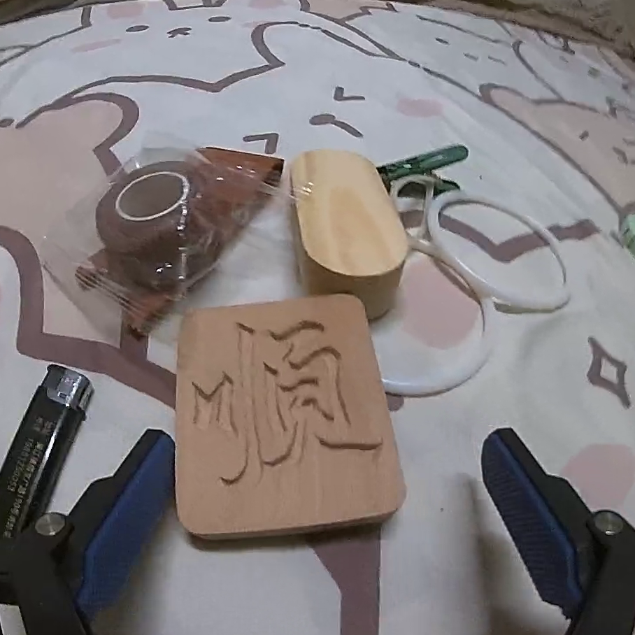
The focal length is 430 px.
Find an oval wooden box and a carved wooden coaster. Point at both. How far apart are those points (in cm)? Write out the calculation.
Oval wooden box: pixel (348, 230), depth ≈ 15.5 cm
Carved wooden coaster: pixel (286, 415), depth ≈ 11.9 cm
Gap in the image plane ≈ 6.3 cm
Depth gap = 15.5 - 11.9 = 3.6 cm
Total distance = √(gap in the image plane² + depth gap²) = √(6.3² + 3.6²) = 7.3 cm
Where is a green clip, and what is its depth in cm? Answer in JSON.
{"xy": [422, 163], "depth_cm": 20.3}
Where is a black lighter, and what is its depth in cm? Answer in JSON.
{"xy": [41, 447], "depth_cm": 10.8}
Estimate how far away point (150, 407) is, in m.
0.131
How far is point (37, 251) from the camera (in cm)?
16.0
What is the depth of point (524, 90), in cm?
36.6
